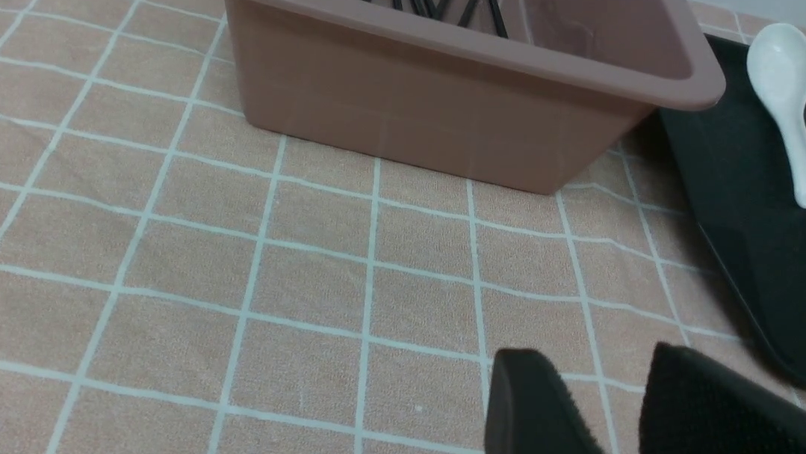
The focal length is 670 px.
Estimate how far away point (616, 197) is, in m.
0.423
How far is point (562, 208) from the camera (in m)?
0.400
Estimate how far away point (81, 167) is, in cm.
33.7
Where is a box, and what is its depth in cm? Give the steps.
Pixel: (452, 102)
Opposite edges: (238, 73), (721, 73)
Size in pixels = 721 - 238 = 483 px
Real size ~ 22.7 cm
Depth = focal length * real size / size in pixels = 670 * 22.7 / 483 = 31.5 cm
